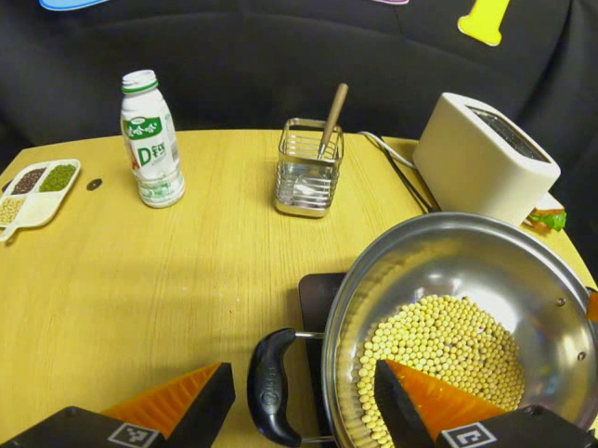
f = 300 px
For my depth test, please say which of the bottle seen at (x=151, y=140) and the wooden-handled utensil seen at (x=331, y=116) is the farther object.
the wooden-handled utensil
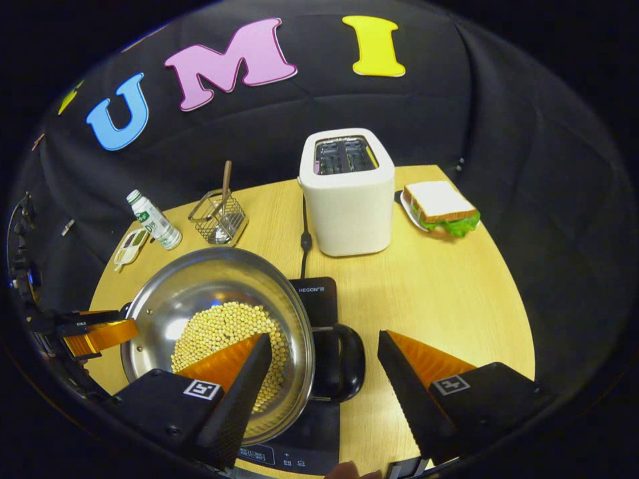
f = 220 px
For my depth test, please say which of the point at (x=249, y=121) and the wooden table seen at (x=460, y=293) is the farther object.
the point at (x=249, y=121)
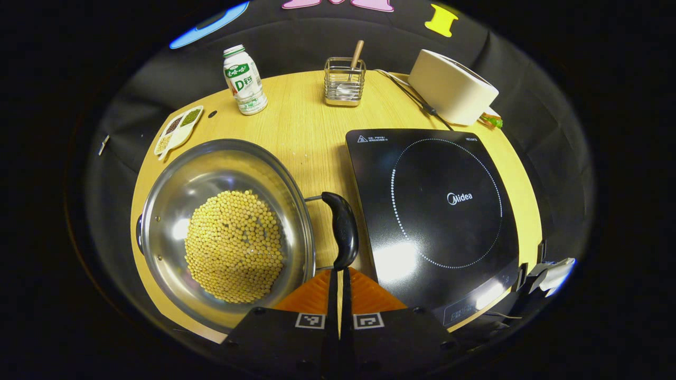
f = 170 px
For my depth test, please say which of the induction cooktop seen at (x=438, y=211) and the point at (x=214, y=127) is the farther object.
the point at (x=214, y=127)
